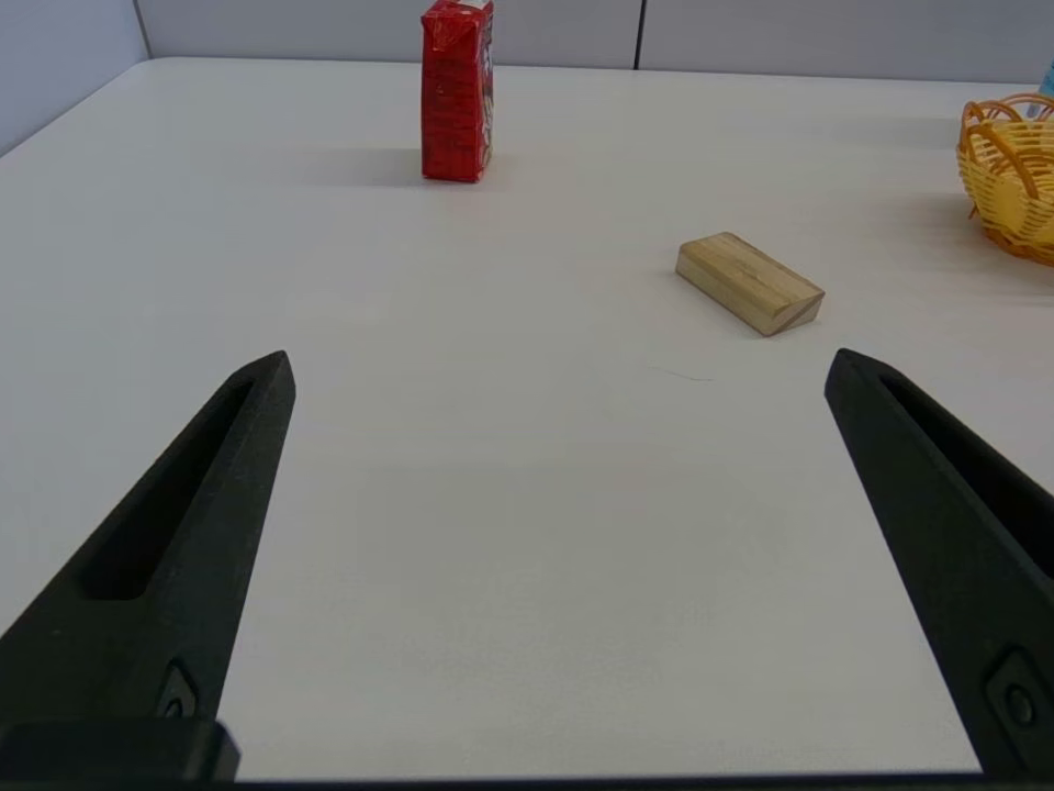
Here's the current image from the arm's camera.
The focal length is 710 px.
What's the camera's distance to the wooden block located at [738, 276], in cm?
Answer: 31.0 cm
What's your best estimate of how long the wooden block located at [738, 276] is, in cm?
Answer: 6.6 cm
